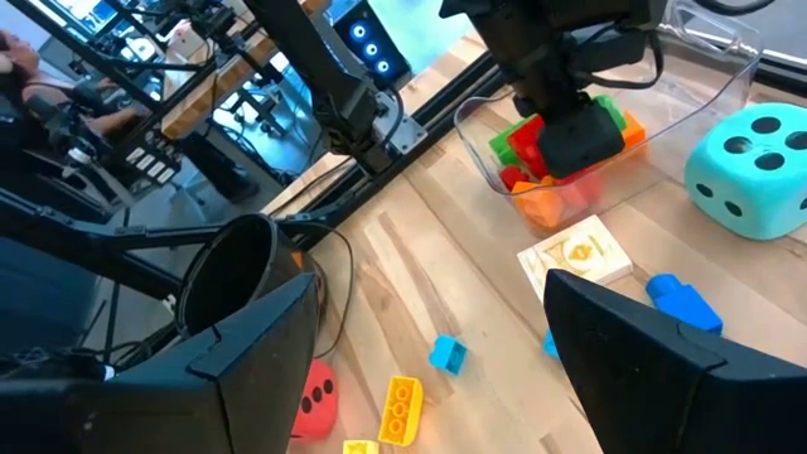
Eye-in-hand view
The light blue block @ x=747, y=164 is placed, relative to the green block @ x=506, y=153, to the right in this shot.
In this photo, the way the yellow block @ x=405, y=392 must go, left or right, to reach the light blue block @ x=747, y=164 is right.
the light blue block @ x=747, y=164 is the destination; in depth from the camera, the green block @ x=506, y=153 goes closer
Along the image's vertical axis, the yellow block @ x=405, y=392 is displaced from the light blue block @ x=747, y=164 in this direction: down.
